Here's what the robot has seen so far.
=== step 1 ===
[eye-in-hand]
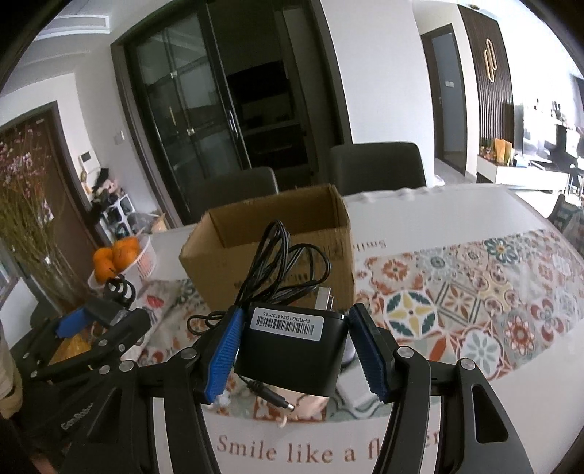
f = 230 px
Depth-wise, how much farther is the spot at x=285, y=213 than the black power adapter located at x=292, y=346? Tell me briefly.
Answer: That's about 0.294m.
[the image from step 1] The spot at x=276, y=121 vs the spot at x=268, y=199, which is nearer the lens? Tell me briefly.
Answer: The spot at x=268, y=199, I think.
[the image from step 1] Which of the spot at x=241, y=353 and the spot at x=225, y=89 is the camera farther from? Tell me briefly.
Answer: The spot at x=225, y=89 sits farther back.
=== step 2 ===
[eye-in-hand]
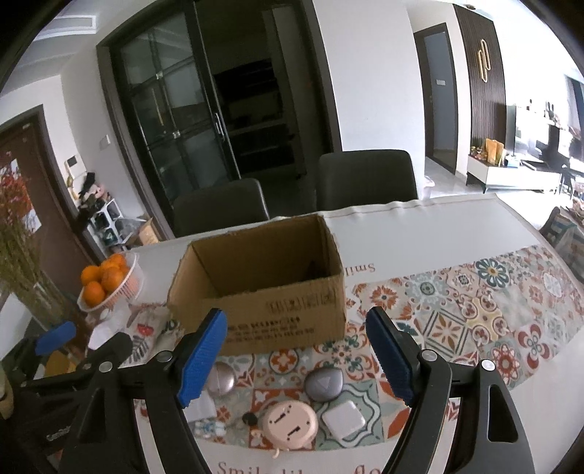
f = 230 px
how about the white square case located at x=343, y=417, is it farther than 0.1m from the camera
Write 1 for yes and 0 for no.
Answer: 1
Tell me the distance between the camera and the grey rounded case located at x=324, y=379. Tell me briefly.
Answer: 0.267m.
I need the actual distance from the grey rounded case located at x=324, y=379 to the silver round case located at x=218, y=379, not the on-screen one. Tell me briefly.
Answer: Just about 0.158m.
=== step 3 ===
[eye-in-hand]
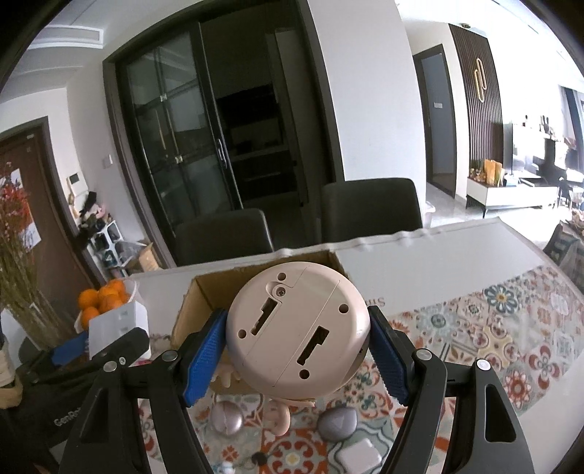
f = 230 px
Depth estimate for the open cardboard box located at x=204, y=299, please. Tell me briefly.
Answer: 0.362m.
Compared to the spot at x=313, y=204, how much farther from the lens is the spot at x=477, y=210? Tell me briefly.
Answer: Around 0.337m, I think.
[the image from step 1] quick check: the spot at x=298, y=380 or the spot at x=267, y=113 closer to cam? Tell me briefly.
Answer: Closer: the spot at x=298, y=380
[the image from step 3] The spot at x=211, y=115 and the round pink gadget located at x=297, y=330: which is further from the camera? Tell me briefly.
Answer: I think the spot at x=211, y=115.
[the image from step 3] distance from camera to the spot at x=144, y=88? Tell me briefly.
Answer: 1.041m or so.
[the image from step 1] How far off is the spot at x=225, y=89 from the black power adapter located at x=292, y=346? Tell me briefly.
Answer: 1.630m
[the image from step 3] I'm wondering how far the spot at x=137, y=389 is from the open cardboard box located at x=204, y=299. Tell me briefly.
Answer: Roughly 0.322m in a straight line.
